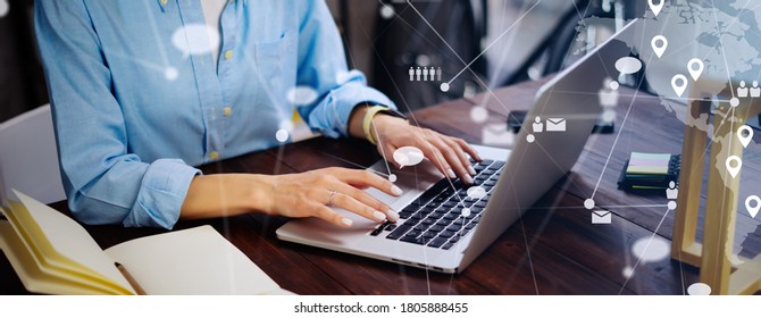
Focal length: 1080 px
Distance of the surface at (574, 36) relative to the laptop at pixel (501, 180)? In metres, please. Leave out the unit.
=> 0.315
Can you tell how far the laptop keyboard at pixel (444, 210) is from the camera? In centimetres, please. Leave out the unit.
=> 121.4
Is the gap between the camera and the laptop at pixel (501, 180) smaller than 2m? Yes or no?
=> yes
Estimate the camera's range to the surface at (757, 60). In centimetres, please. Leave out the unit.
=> 125.9
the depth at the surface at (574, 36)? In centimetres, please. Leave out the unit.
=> 132.8
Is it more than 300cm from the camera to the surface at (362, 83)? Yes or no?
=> no
